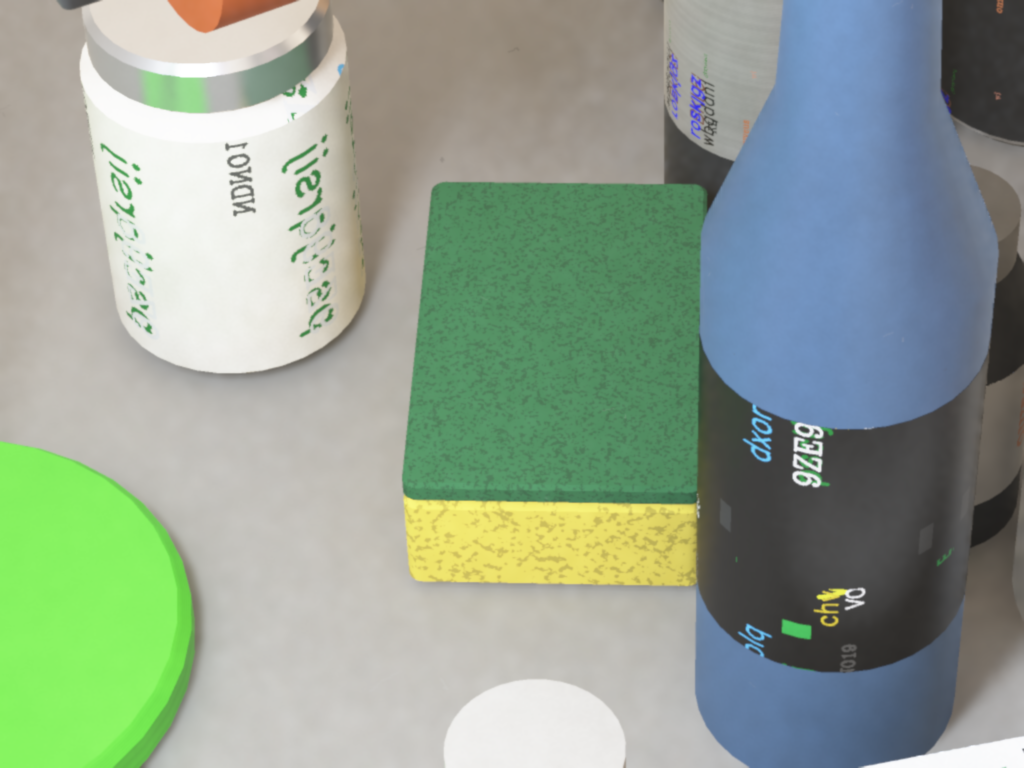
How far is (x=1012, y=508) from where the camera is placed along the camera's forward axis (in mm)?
799

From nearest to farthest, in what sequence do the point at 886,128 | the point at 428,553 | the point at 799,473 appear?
1. the point at 886,128
2. the point at 799,473
3. the point at 428,553

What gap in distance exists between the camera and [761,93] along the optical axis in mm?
819

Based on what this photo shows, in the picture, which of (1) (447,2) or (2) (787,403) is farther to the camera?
(1) (447,2)

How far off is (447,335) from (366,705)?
0.095m

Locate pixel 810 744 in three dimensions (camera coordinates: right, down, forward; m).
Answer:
(0.066, 0.080, 0.734)

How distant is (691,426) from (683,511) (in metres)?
0.022

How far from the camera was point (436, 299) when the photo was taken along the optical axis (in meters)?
0.811

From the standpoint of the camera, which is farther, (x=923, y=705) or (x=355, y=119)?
(x=355, y=119)

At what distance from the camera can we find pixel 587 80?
3.033 feet

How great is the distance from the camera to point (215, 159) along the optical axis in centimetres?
78.7

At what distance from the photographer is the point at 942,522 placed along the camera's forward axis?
2.278 feet

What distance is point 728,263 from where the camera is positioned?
656 millimetres

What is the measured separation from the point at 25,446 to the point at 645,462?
0.156 m

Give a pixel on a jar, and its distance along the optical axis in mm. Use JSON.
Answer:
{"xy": [225, 180], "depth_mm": 792}

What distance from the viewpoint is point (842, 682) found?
2.357 ft

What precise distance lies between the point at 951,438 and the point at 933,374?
0.077 feet

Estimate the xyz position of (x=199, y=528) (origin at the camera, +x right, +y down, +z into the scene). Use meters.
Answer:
(-0.076, 0.035, 0.807)
